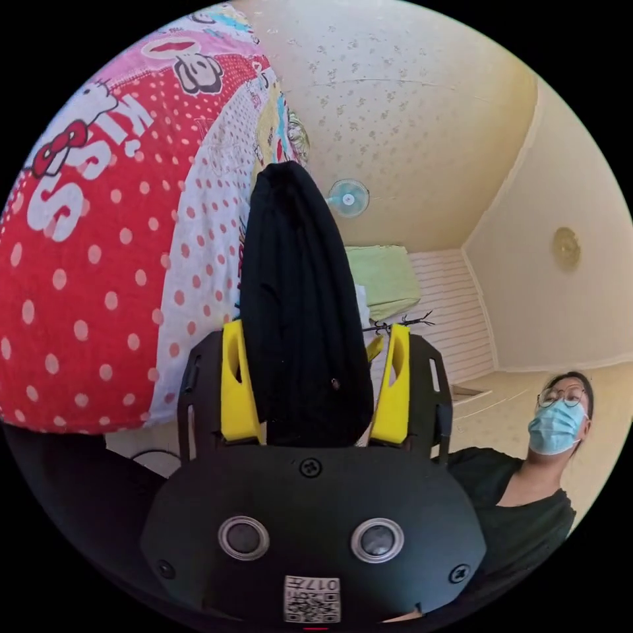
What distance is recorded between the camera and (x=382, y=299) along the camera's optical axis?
228.4 centimetres

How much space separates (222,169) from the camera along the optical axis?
14.2cm

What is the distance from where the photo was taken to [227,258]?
14.8 centimetres

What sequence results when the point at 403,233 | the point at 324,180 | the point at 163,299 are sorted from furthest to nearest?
the point at 403,233 > the point at 324,180 > the point at 163,299

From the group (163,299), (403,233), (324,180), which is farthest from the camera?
(403,233)

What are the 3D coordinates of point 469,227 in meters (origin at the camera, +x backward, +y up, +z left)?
(-2.048, 1.476, -2.245)

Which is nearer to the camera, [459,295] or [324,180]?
[324,180]

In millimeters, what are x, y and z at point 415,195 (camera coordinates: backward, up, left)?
(-1590, 1410, -1037)

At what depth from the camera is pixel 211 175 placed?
124mm

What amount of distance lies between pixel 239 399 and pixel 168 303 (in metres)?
0.072

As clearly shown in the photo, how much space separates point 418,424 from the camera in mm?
63

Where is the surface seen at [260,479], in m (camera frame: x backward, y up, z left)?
(-0.042, -0.046, 0.018)

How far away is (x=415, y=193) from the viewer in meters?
1.566

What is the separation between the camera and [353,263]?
7.666ft

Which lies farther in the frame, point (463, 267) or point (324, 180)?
point (463, 267)

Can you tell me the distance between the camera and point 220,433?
61mm

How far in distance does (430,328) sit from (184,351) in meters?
2.848

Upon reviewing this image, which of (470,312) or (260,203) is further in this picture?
(470,312)

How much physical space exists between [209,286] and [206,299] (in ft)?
0.037

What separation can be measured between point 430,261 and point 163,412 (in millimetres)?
3312

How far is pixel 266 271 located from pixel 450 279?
10.602 ft

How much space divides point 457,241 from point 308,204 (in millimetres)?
3317

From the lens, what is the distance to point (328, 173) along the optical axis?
4.314 feet
